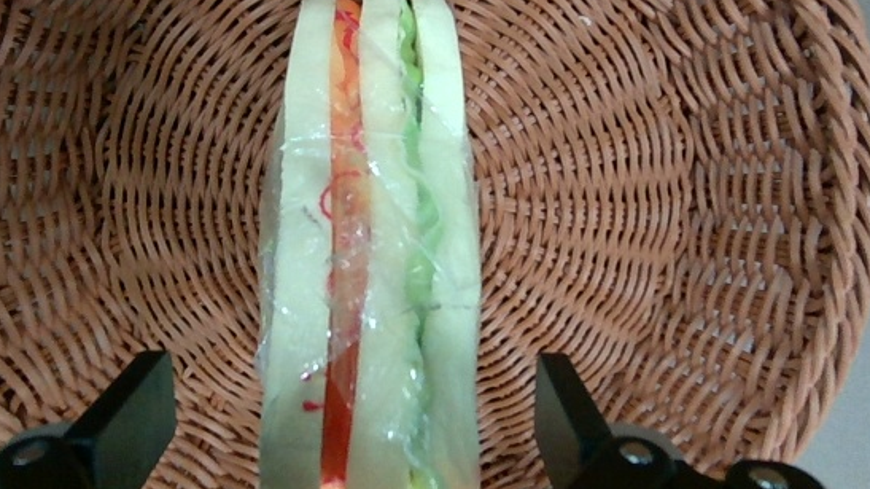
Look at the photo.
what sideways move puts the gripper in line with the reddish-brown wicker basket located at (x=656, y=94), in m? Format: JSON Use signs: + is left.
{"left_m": -0.102}
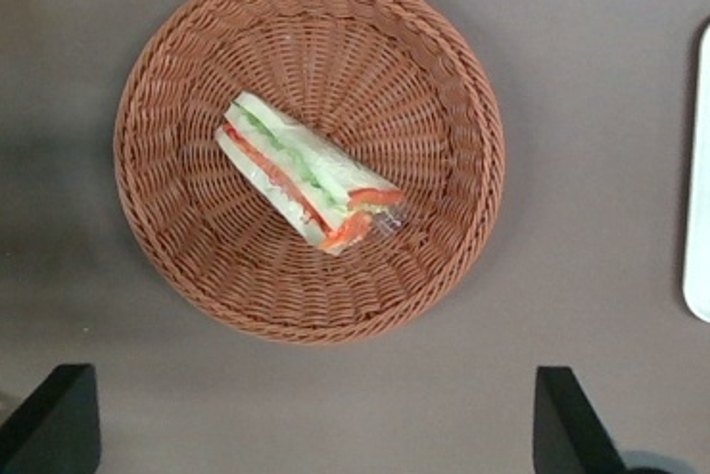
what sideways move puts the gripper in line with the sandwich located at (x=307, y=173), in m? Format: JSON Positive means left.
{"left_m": 0.034}
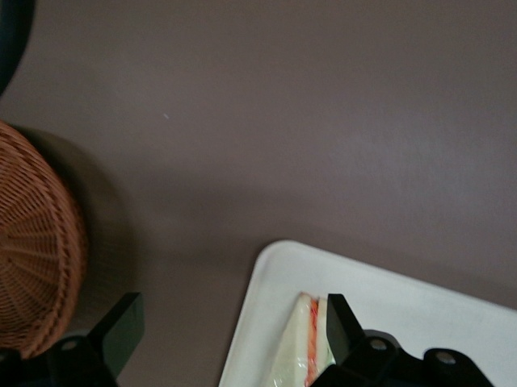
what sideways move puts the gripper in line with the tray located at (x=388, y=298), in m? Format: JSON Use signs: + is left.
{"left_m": -0.143}
